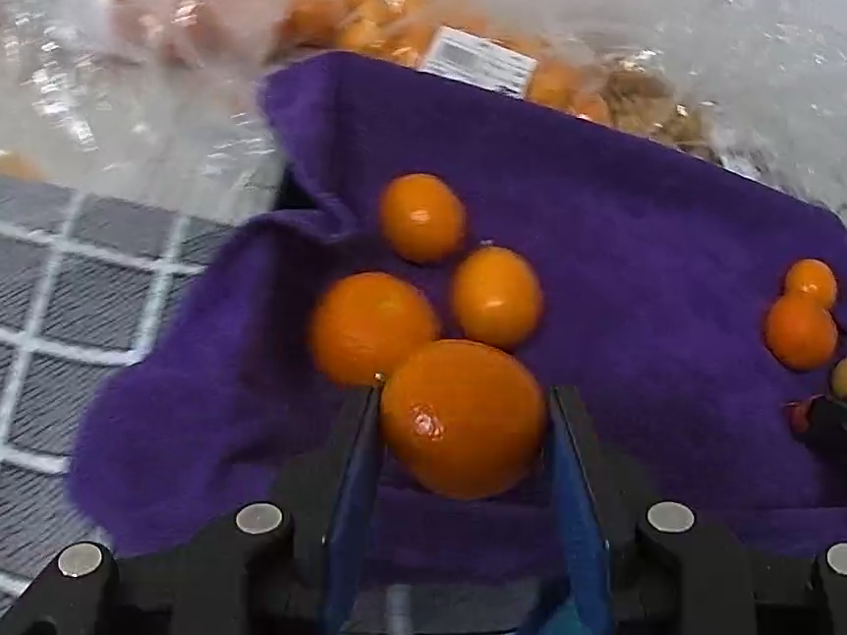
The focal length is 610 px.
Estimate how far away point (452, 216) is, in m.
0.225
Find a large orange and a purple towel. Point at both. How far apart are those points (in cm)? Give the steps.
Large orange: at (420, 208), depth ~ 22.1 cm
Purple towel: at (659, 257), depth ~ 29.2 cm
Difference in the image plane ~ 11.6 cm
Depth difference = 29.2 - 22.1 = 7.1 cm
Distance = sqrt(difference in the image plane**2 + depth difference**2) = sqrt(11.6**2 + 7.1**2) = 13.6 cm
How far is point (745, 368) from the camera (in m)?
0.256
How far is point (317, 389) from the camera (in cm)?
17.5
